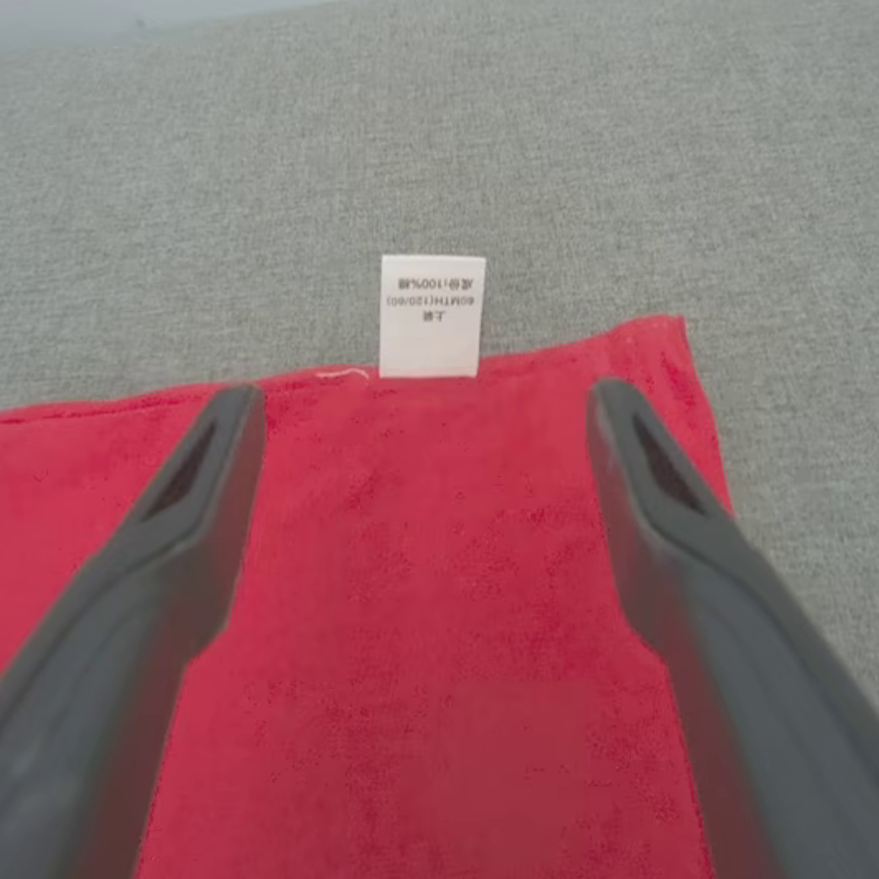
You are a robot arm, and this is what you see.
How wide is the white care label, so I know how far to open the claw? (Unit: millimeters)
roughly 24 mm
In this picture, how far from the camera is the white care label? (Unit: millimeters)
roughly 195 mm
